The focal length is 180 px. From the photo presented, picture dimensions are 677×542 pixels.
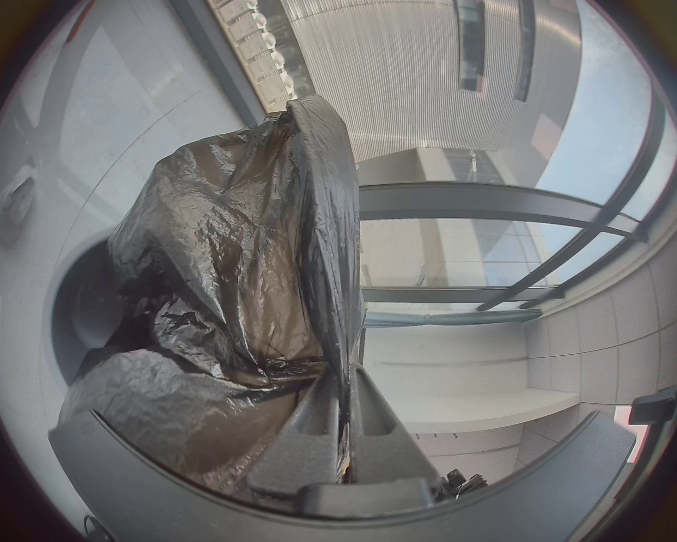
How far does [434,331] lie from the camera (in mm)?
2605

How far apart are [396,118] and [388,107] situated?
0.048 m

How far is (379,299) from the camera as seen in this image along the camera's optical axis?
2.042 metres

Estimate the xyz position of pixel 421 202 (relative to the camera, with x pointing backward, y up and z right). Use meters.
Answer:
(-0.721, 0.298, 0.356)

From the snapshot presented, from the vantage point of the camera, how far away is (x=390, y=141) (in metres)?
0.604

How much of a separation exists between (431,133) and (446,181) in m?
0.275

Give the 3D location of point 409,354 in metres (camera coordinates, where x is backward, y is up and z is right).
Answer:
(-2.546, -1.271, 1.084)

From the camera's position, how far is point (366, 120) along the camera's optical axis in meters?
0.539

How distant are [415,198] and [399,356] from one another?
2.523 m

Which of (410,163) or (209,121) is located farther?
(410,163)

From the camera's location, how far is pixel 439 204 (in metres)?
0.699

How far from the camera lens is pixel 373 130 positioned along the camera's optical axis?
0.572 metres

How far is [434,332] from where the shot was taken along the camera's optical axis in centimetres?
259.3

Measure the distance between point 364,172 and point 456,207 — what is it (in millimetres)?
425

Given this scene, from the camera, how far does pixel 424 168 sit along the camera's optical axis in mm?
703

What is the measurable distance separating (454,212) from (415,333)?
2.440 metres

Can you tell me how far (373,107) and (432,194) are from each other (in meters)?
0.440

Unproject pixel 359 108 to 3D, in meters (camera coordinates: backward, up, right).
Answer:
(-0.498, 0.560, 0.072)

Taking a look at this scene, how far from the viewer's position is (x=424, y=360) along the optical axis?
244.4 centimetres
